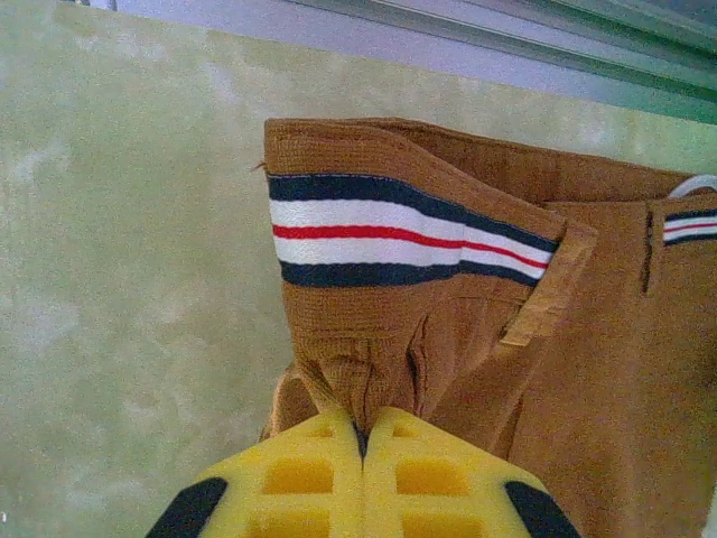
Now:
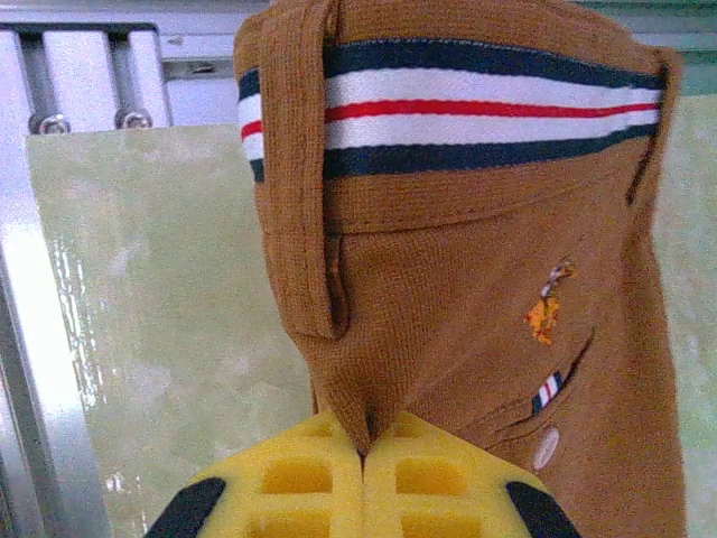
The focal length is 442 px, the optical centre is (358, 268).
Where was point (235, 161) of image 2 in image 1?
[192, 73]
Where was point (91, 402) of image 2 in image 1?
out of view
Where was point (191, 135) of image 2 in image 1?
[141, 29]
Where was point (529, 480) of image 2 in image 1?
on the gripper
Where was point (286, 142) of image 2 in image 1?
moved
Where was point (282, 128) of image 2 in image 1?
moved
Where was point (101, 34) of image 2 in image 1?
out of view
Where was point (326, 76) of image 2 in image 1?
moved
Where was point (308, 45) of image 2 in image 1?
moved
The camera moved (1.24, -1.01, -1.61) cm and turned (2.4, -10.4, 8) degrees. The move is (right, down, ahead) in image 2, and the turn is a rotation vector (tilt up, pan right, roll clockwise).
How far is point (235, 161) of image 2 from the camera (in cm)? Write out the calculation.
In image 1: (192, 73)
Lens distortion: small
Corrected for the turn = (192, 73) rotated by (-2.4, 10.4, -8) degrees = (258, 122)
Parallax in y = 122 - 161 = -39 px
Pixels from centre = 122 - 268 = -146 px
Depth = (focal length · move down - pixels from centre · move ahead) / parallax = (442 · (-1.01) - (-146) · (-1.61)) / (-39) = (-446.42 - 235.06) / (-39) = -681.48 / (-39) = 17.5 cm
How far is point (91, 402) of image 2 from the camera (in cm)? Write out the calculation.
In image 1: out of view, so can't triangulate
Depth by eye ≈ 16.9 cm
